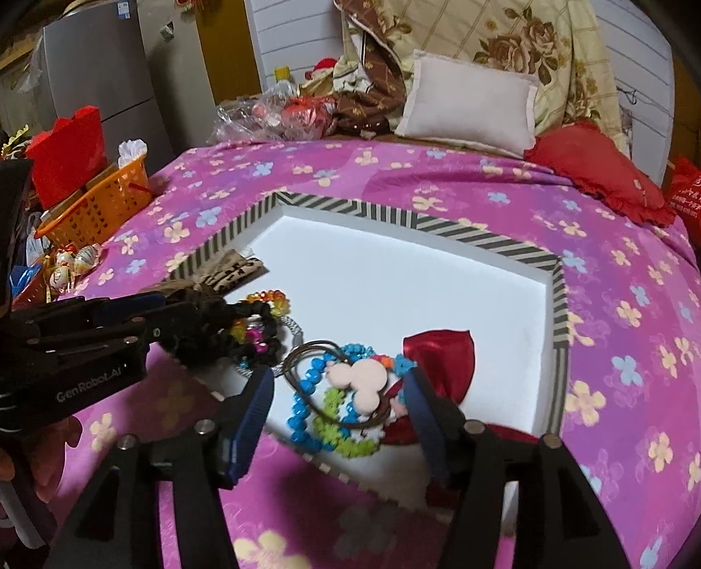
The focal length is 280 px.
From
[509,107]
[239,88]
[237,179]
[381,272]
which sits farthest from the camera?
[239,88]

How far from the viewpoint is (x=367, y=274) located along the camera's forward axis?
9.97 inches

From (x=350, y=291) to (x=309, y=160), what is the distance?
38.6 cm

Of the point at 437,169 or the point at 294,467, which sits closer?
the point at 294,467

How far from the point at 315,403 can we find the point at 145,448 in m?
0.122

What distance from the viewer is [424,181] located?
386mm

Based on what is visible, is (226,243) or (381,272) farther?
(226,243)

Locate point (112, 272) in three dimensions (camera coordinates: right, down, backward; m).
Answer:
(-0.371, -0.025, -0.321)

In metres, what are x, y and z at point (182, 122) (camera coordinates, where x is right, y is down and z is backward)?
(-1.001, -1.012, -1.270)

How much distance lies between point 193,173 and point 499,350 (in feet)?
2.354

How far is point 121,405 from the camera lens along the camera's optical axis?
16.6cm

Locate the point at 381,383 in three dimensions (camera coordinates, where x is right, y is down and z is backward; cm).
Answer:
(1.9, 5.9, -16.0)

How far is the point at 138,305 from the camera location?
15.1 cm

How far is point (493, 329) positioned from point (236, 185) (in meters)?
0.482

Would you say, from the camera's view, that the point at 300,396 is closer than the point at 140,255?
Yes

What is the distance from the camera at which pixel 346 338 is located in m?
0.205

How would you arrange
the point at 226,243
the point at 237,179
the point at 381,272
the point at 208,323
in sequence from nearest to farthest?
1. the point at 208,323
2. the point at 381,272
3. the point at 226,243
4. the point at 237,179

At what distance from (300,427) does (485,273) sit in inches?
8.03

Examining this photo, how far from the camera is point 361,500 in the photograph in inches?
4.82

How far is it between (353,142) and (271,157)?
0.634 feet

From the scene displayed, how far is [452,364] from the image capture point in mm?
146

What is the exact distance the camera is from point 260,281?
0.855 ft

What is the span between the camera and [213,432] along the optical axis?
0.066 meters
